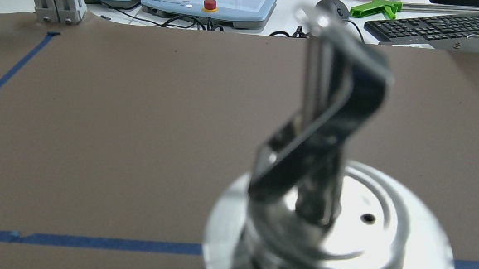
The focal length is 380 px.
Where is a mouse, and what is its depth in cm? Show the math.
Location: (334, 6)
Opposite edges: (322, 0), (350, 14)
Size in the image = √((350 − 322)² + (14 − 0)²) = 31 px
Real size ≈ 8.3 cm
Depth = focal length × real size / size in the image = 380 × 8.3 / 31 = 101.7 cm
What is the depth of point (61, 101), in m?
0.439
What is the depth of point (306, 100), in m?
0.140
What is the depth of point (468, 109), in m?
0.493
